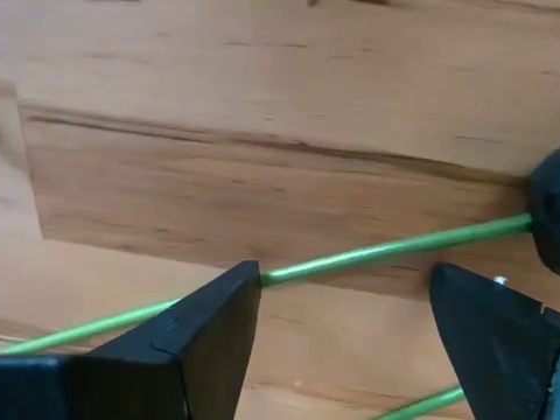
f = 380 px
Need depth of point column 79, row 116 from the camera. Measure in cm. 9.5
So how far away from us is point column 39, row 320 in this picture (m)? 0.125
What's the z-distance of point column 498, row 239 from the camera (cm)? 9.9
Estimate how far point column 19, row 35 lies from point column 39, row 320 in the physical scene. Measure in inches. 3.3
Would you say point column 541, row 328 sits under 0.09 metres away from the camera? Yes
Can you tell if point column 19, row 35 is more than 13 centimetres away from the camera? No
